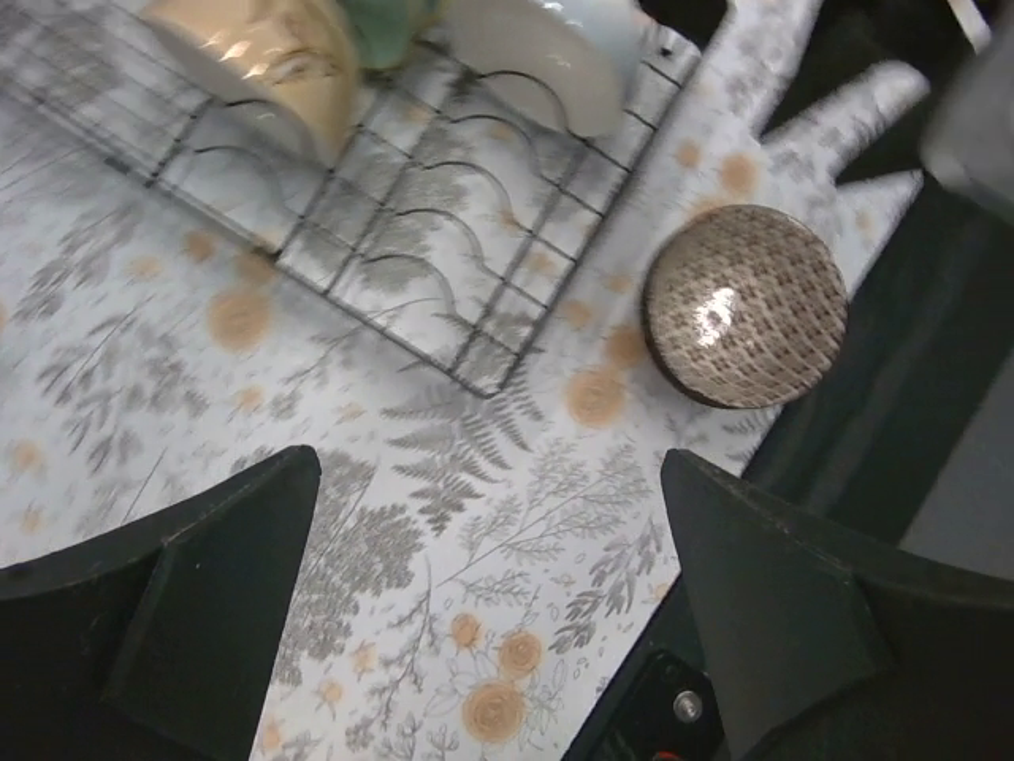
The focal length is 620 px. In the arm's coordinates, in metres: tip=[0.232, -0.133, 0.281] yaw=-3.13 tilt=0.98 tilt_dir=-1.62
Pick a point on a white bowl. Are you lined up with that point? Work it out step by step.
White bowl: at (579, 46)
Spot straight below the gripper: (454, 453)
Error right in the image ~ 0.056 m
Error up in the image ~ 0.204 m
Image right, in the arm's axes = (cos(yaw), sin(yaw)) = (cos(-3.13), sin(-3.13)) = (-1.000, -0.012)
Image up, in the arm's axes = (-sin(yaw), cos(yaw)) = (0.012, -1.000)
Move = error right * image right + error up * image up = 0.056 * (-1.000, -0.012) + 0.204 * (0.012, -1.000) = (-0.054, -0.205) m
Target = tip + move = (0.232, -0.133) + (-0.054, -0.205) = (0.178, -0.338) m
Length of the move = sqrt((-0.054)**2 + (-0.205)**2) = 0.212 m
Lined up (within 0.02 m)? 0.212 >= 0.02, so no
